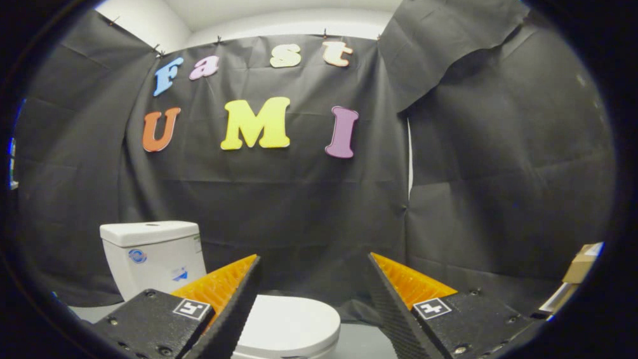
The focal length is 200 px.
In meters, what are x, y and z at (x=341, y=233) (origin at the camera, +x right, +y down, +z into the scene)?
(0.128, 0.344, 1.099)

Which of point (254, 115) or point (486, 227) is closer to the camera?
point (486, 227)

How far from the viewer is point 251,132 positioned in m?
1.043

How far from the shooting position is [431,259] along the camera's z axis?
69.7cm

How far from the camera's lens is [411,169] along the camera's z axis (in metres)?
0.960

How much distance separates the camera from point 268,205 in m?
1.068

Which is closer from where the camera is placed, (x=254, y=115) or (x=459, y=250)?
(x=459, y=250)

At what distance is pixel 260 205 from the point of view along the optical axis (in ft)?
3.494

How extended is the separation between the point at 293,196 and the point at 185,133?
805 mm

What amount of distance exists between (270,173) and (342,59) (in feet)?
3.054

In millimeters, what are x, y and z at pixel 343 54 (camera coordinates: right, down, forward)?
(159, -919, 1077)

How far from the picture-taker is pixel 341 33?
1.087 m

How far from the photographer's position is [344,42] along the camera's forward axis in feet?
3.560

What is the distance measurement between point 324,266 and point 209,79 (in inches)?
59.78

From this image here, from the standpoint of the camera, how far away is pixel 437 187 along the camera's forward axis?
0.746 meters

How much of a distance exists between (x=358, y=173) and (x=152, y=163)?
130.2cm

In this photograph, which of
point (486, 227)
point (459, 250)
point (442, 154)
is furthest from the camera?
point (442, 154)
